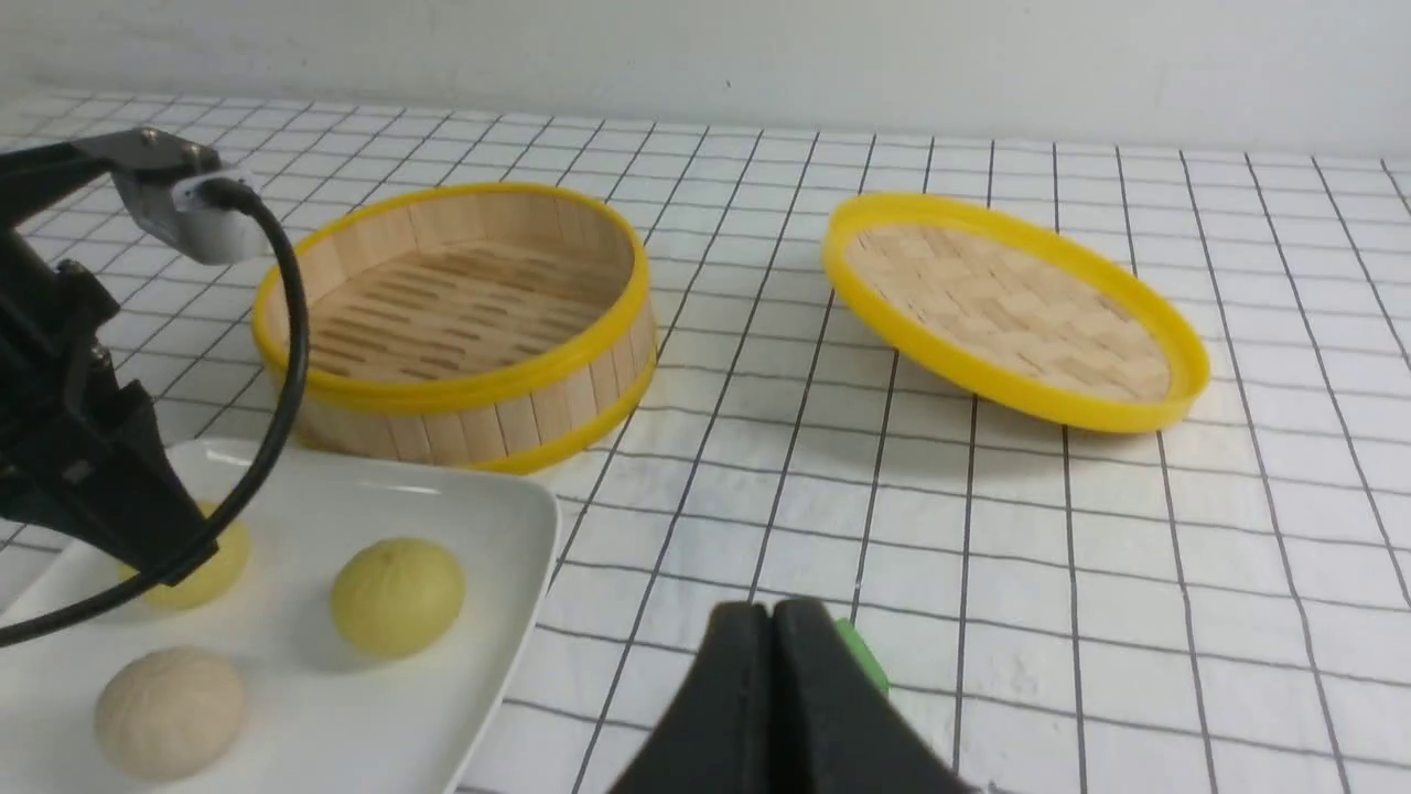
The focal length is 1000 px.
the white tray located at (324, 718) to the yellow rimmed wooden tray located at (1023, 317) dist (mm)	433
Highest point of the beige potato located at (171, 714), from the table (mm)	54
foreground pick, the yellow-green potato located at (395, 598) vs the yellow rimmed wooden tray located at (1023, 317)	yellow-green potato
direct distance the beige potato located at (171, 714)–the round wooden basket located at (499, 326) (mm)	289
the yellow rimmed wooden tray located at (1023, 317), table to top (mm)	86
